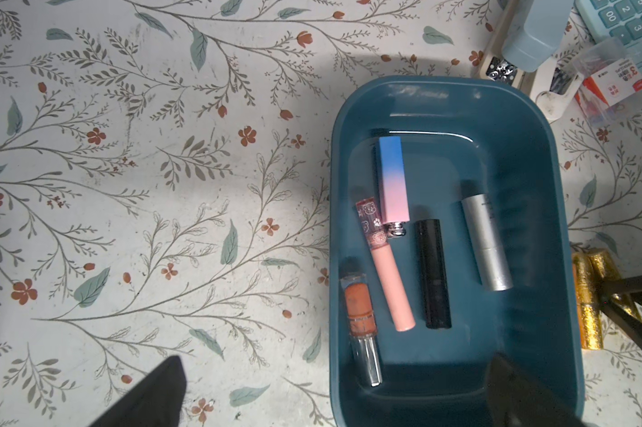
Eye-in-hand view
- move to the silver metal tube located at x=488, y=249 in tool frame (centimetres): right: 12.8, down: 6.0 and forward: 14.3
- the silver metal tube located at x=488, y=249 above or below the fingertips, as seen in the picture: above
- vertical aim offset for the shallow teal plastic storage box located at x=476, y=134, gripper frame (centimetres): up: 1.3
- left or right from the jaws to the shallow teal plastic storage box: right
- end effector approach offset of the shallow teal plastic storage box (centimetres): 20.3
